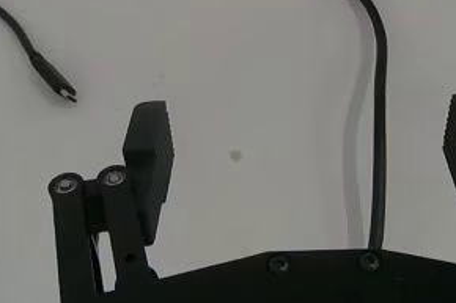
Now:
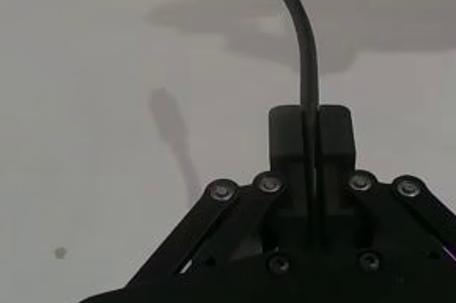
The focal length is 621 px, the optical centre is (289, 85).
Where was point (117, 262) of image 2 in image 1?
[296, 166]
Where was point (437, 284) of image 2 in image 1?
on the gripper
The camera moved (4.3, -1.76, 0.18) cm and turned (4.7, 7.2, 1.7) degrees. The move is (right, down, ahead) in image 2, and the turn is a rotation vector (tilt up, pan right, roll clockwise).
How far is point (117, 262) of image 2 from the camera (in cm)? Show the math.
Match in image 1: (296, 166)
Lens distortion: small
Without the rotation = (296, 166) rotated by (-4.7, -7.2, -1.7) degrees = (220, 220)
Shift in x = 220 − 117 = 103 px
Pixels from centre = 220 − 289 = -69 px
Depth = (focal length × move right − pixels from centre × move ahead) / shift = (621 × 4.3 − (-69) × 0.18) / 103 = (2670.3 − (-12.42)) / 103 = 2682.72 / 103 = 26.0 cm
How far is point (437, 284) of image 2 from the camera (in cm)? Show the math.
Match in image 1: it moves with the camera, so can't triangulate
Estimated depth ≈ 10.7 cm
